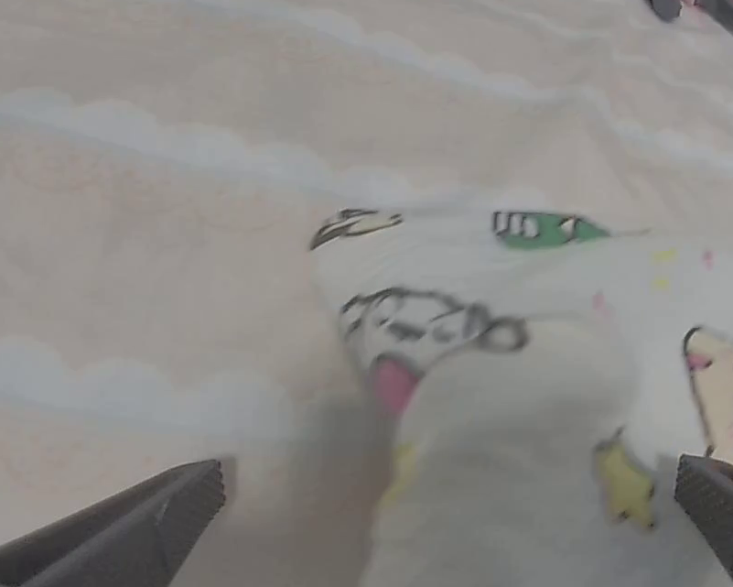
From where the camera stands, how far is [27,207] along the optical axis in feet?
0.395

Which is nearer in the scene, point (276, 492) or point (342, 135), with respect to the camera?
point (276, 492)

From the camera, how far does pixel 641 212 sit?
18.7 cm

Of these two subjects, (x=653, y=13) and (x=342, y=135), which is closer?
(x=342, y=135)

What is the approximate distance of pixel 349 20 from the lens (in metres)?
0.188

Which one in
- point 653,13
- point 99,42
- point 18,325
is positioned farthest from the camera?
point 653,13

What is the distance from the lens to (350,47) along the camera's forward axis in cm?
18.1

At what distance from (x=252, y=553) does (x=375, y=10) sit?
213 mm

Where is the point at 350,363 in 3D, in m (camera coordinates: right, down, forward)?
(-0.005, 0.019, 0.128)

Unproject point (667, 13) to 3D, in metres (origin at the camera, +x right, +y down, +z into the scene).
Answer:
(0.266, -0.250, 0.326)

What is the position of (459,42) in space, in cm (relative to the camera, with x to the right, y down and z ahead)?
(4.2, -12.0, 20.4)

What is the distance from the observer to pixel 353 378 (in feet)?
0.414

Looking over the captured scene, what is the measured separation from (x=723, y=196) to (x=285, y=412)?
25.2 centimetres

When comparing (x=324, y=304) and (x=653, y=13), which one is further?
(x=653, y=13)

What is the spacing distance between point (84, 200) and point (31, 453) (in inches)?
2.70

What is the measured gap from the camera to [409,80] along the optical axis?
0.182m

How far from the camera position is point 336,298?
13.1 cm

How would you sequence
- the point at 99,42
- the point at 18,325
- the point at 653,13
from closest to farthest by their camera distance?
the point at 18,325, the point at 99,42, the point at 653,13

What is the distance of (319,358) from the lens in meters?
0.126

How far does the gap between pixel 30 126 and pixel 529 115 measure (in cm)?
19.2

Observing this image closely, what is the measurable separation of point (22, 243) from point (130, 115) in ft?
0.173

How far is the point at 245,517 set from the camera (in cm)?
10.4
